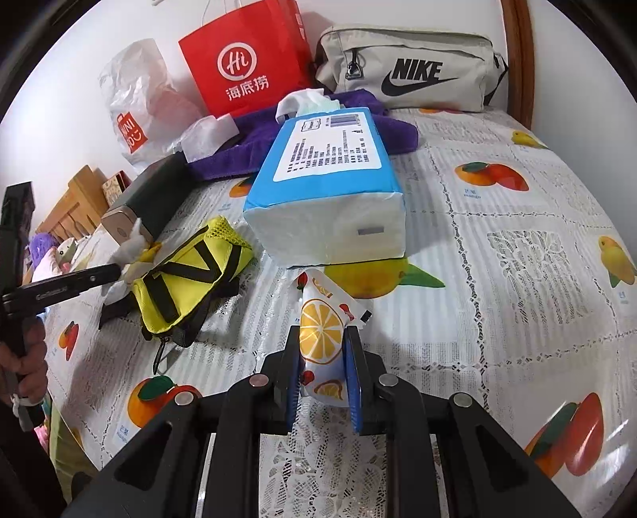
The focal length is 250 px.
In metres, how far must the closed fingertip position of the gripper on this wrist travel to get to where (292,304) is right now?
0.033

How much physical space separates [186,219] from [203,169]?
79 mm

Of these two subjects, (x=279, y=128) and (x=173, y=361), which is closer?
(x=173, y=361)

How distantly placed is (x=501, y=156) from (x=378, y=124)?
0.513 feet

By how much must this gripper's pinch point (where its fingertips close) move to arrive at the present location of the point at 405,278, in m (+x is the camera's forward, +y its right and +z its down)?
(0.016, 0.049, -0.032)

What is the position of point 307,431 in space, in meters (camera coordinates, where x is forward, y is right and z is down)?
(0.101, -0.008, 0.078)

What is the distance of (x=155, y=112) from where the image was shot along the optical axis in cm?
33.6

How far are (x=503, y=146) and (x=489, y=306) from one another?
0.848 feet

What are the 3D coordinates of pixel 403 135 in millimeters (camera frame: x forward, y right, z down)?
(234, 90, -152)

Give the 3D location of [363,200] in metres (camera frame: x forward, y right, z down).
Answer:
(0.120, 0.020, -0.036)

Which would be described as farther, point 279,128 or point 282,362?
point 279,128

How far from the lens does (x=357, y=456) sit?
0.088m

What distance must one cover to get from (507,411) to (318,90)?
0.398m

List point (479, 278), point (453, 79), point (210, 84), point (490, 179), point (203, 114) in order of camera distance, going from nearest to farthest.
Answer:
point (479, 278) < point (490, 179) < point (453, 79) < point (210, 84) < point (203, 114)

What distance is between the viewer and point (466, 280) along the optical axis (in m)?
0.133

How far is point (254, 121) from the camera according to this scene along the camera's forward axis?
1.332 ft

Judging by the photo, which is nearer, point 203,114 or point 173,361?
point 173,361

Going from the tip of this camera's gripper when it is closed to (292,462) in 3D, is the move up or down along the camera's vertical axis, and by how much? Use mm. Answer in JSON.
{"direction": "down", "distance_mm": 56}

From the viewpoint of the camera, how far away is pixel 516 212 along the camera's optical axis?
157 mm

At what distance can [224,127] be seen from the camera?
0.356 m

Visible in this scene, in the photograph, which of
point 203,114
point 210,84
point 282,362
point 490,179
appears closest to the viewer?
point 282,362

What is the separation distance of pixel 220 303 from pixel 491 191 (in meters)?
0.248

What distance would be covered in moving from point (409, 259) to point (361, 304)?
4.6 centimetres

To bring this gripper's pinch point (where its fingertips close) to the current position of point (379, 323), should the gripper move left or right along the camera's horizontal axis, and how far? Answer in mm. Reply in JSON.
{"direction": "right", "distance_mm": 30}

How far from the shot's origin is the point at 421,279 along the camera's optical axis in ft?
0.465

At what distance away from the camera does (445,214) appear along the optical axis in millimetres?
172

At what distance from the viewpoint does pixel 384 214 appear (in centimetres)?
12.7
